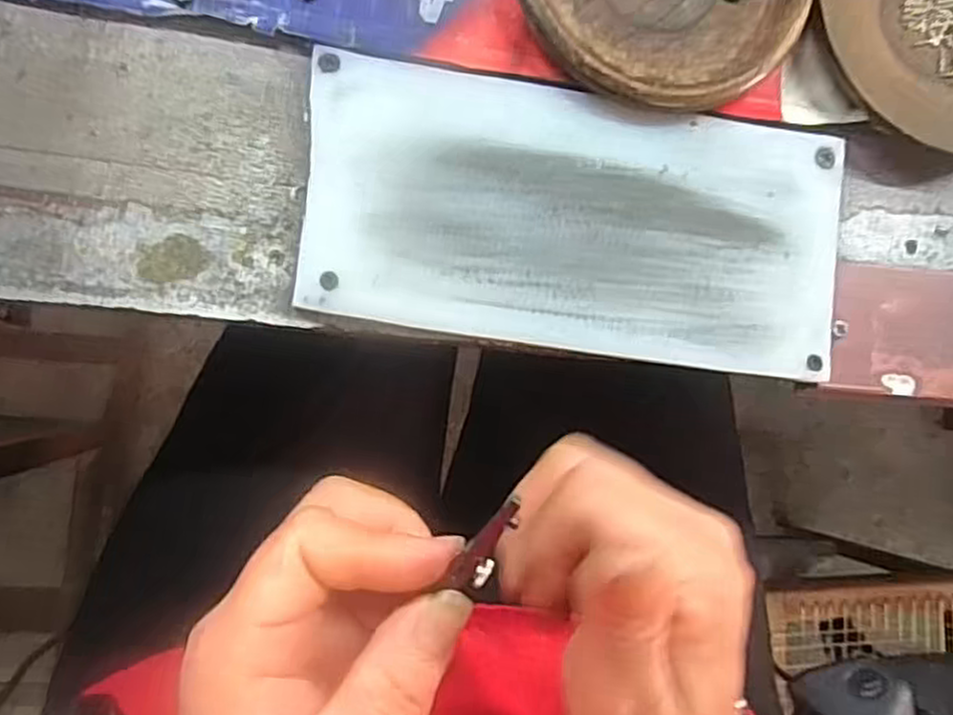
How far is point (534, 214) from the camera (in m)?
0.27
